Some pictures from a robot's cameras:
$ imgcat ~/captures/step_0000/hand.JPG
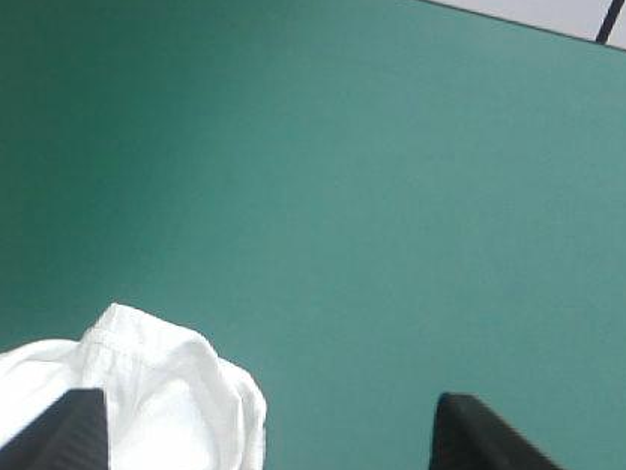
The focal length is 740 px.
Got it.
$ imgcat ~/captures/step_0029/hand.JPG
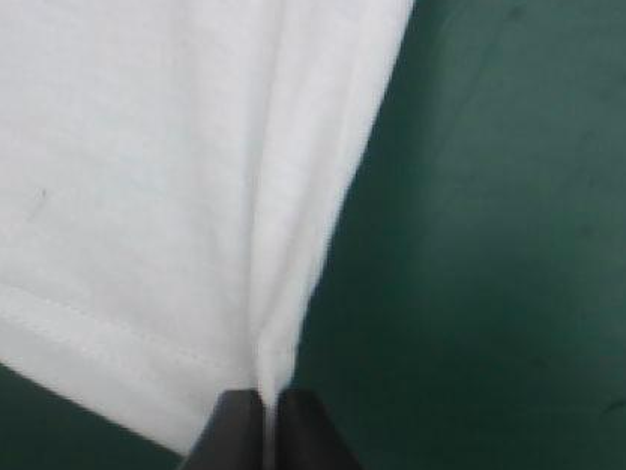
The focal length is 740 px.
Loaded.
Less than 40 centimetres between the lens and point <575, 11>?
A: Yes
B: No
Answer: A: Yes
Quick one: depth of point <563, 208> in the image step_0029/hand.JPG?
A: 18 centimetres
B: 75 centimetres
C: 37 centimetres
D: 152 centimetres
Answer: A: 18 centimetres
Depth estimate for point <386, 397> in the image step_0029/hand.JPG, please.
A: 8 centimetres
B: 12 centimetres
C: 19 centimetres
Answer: C: 19 centimetres
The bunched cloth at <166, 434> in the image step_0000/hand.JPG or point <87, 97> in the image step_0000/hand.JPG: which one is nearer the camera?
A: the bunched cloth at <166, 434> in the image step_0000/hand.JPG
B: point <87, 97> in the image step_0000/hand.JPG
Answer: A: the bunched cloth at <166, 434> in the image step_0000/hand.JPG
